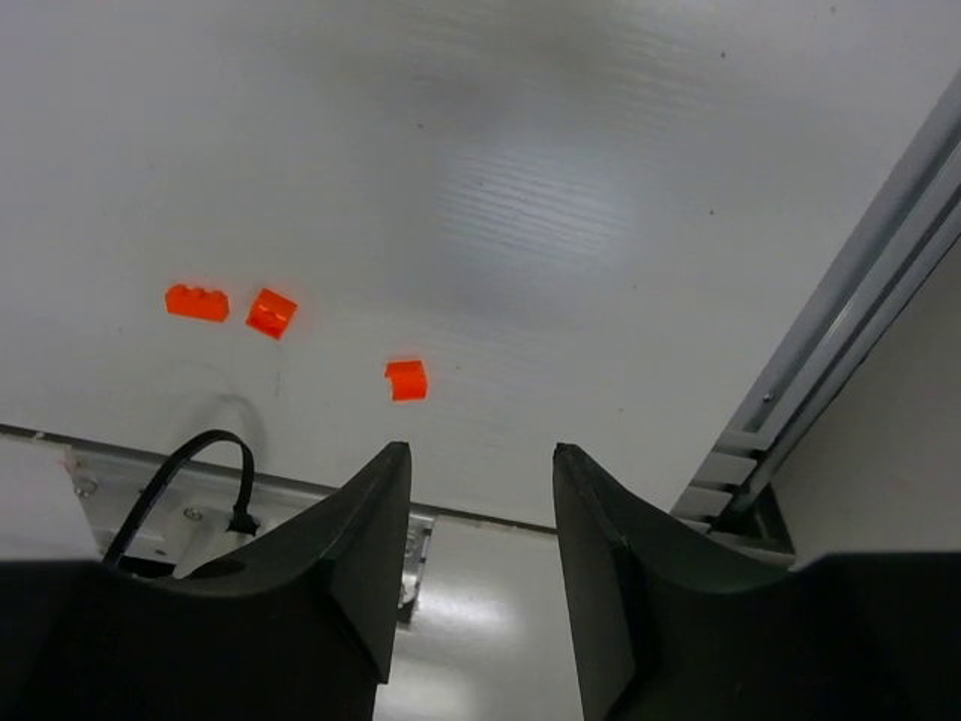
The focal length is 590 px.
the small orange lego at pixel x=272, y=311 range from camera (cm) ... 25
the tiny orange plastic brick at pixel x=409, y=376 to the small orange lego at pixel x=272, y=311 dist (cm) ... 6
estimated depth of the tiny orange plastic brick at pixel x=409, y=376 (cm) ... 27
